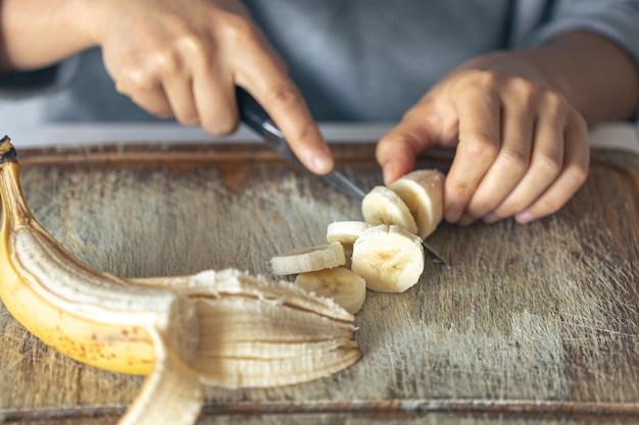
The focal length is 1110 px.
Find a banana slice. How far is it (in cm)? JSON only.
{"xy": [388, 258], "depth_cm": 48.0}
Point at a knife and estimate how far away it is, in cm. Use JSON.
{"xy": [286, 152], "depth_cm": 55.7}
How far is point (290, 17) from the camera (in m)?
0.660
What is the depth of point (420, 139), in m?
0.549
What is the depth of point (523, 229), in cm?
53.3
